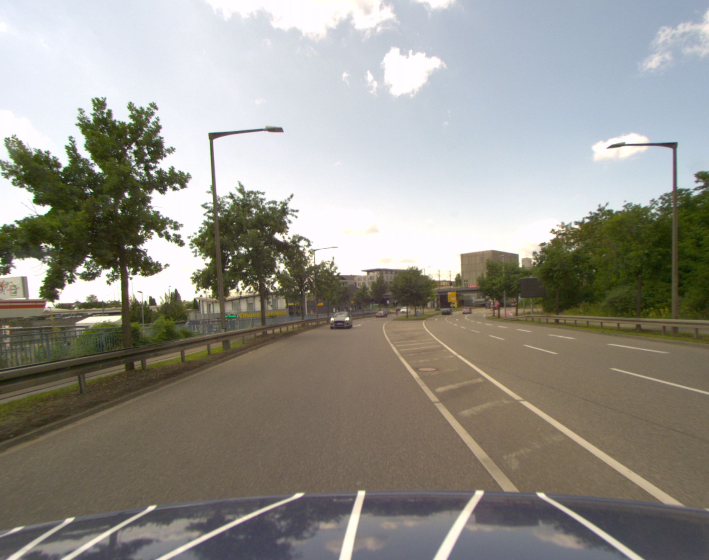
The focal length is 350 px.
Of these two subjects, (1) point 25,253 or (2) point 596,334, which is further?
(2) point 596,334

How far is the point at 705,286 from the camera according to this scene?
17.7m

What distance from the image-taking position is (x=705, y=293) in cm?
2010

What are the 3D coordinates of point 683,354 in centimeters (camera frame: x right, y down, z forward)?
(1126, 255, 1144)

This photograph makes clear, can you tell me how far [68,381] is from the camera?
5799 millimetres

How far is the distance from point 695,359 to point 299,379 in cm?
1208

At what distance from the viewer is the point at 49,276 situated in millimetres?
7195

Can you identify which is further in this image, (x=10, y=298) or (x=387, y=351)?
(x=10, y=298)

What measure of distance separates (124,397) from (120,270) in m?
3.30

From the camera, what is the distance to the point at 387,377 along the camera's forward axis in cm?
873

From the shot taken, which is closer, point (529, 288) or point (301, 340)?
point (301, 340)

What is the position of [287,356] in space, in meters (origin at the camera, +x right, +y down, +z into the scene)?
(-2.56, 2.97, 13.24)

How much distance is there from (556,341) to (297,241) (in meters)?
15.2

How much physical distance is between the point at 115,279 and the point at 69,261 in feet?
9.17

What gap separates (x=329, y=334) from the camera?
82.7 feet

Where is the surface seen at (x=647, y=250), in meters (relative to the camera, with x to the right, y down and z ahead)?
(14.12, -1.37, 16.65)

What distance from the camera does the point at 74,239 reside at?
22.8 ft

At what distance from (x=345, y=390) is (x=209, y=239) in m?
15.4

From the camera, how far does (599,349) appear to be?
13310mm

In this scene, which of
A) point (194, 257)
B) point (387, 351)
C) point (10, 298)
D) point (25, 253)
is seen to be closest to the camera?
point (25, 253)

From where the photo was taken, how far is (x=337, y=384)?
7.94 m

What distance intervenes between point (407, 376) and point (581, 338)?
47.7ft

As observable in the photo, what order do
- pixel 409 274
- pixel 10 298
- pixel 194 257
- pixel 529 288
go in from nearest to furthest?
1. pixel 10 298
2. pixel 194 257
3. pixel 529 288
4. pixel 409 274
